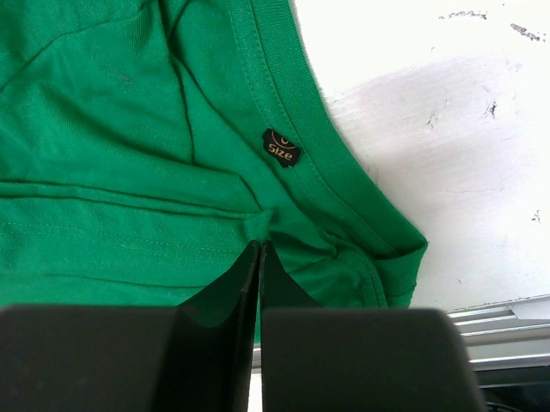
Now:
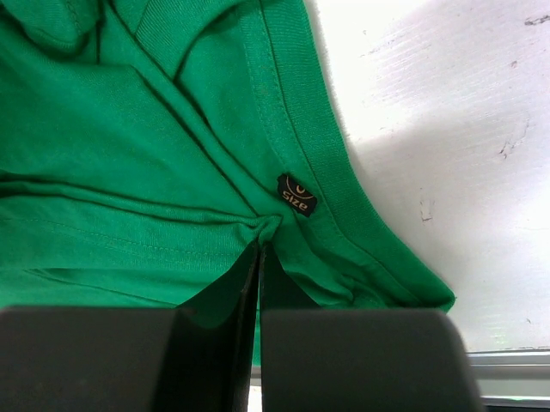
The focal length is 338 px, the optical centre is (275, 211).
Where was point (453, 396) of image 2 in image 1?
on the gripper
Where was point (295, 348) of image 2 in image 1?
on the gripper
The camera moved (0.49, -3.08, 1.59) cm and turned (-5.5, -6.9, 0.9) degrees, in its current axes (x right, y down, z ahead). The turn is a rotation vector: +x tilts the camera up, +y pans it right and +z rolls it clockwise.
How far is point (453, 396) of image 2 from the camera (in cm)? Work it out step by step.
Same point in image 1: it moves with the camera, so can't triangulate
Depth by eye ≈ 2.8 cm
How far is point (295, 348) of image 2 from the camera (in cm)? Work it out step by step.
Same point in image 1: it moves with the camera, so can't triangulate
Depth by eye ≈ 3.1 cm
